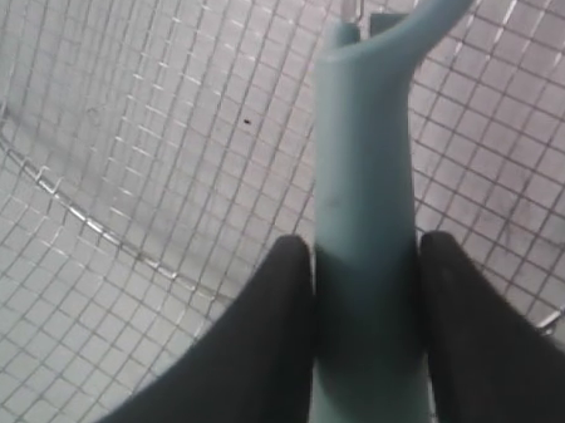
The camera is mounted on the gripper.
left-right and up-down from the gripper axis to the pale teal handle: right 0.3 centimetres, down 0.3 centimetres
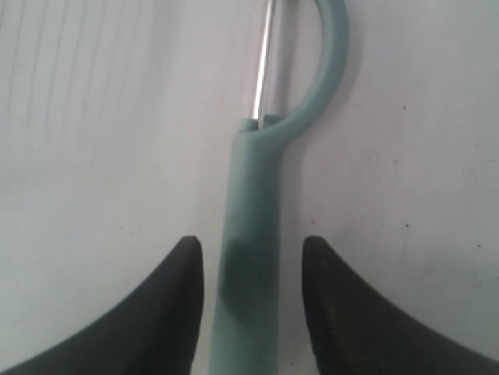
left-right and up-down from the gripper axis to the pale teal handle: left 0.1 centimetres, down 2.4 centimetres
